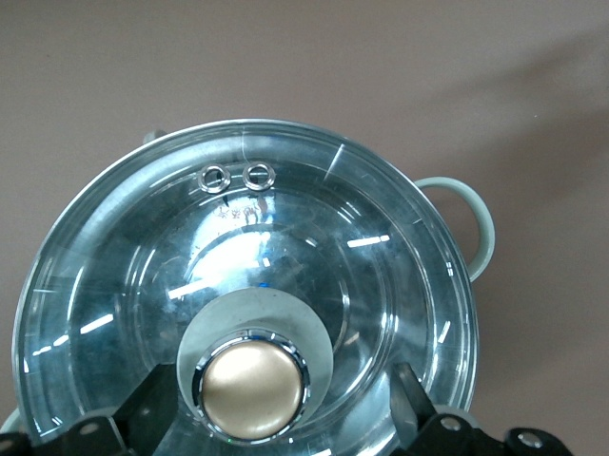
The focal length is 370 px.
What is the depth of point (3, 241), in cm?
30.6
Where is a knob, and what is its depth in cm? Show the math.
Location: (252, 389)
Opposite edges: (207, 414), (297, 365)
Span in pixels = √((297 - 207)² + (414 - 365)²) = 102 px
Physical span ≈ 3.8 cm
Distance = focal length × physical span / span in pixels = 370 × 3.8 / 102 = 13.8 cm
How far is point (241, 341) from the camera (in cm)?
13.9
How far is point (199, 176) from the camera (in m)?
0.204
